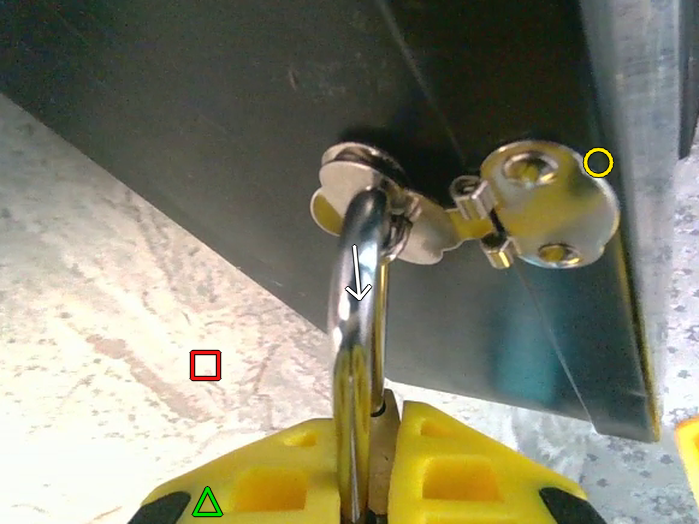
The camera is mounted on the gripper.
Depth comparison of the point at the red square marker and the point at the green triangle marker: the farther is the point at the red square marker.
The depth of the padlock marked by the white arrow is 0.063 m.
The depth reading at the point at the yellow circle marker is 0.062 m.
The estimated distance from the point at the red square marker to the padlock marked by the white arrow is 0.092 m.
